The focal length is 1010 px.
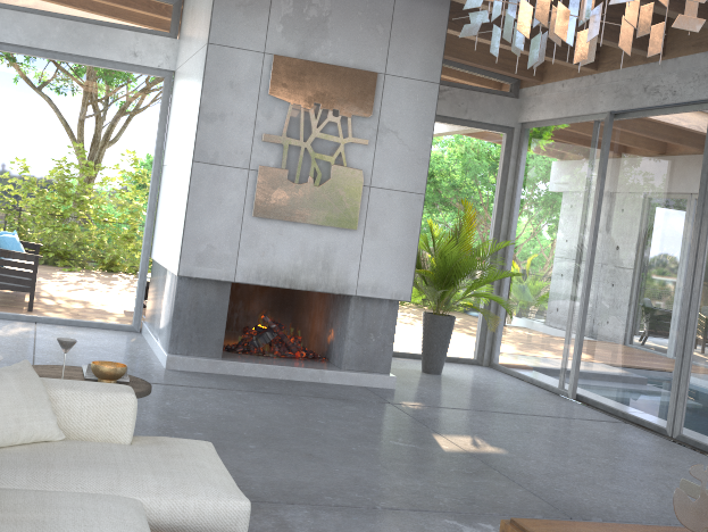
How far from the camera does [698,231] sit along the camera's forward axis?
824 centimetres

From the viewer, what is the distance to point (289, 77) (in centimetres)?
828

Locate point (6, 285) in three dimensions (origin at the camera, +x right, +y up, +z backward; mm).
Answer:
(-3432, -197, -9830)

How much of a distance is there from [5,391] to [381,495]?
2100 millimetres

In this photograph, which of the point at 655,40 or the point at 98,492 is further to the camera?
the point at 98,492

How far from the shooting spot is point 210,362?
832 cm

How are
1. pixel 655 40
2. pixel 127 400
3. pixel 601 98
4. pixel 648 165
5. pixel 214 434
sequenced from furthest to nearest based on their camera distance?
pixel 601 98
pixel 648 165
pixel 214 434
pixel 127 400
pixel 655 40

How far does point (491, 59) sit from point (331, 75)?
2755 mm

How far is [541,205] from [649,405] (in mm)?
2757

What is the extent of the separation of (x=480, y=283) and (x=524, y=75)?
2.34 m

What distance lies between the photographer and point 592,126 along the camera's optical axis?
982cm

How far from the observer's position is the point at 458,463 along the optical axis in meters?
6.27

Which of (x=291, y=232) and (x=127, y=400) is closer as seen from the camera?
(x=127, y=400)

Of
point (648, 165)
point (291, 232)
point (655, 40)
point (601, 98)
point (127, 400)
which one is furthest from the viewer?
point (601, 98)

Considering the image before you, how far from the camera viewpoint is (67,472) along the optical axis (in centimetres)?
375

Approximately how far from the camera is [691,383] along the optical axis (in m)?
8.12

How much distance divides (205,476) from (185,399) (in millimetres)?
3141

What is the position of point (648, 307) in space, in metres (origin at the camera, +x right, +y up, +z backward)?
(2.53, -0.35, -8.79)

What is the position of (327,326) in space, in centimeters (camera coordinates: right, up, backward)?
(-24, -56, -934)

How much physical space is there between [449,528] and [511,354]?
6.19m

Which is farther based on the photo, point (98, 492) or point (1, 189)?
point (1, 189)

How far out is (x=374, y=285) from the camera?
869 centimetres

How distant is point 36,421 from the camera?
4060 millimetres
